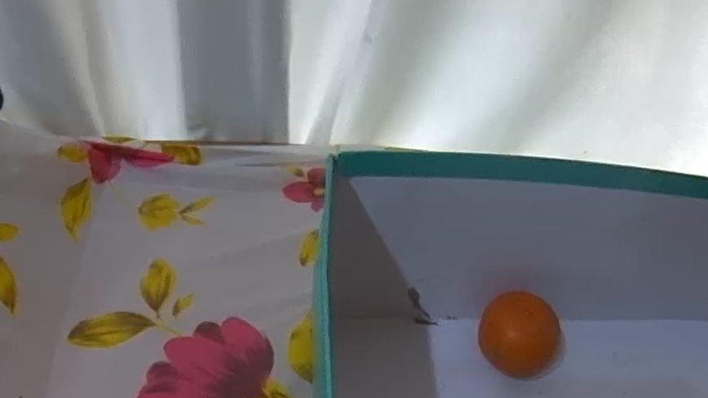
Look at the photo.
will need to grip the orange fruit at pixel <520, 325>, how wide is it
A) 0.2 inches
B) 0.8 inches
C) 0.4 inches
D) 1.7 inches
D
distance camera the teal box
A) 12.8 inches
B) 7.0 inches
A
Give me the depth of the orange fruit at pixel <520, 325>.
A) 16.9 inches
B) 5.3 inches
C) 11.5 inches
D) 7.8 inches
C
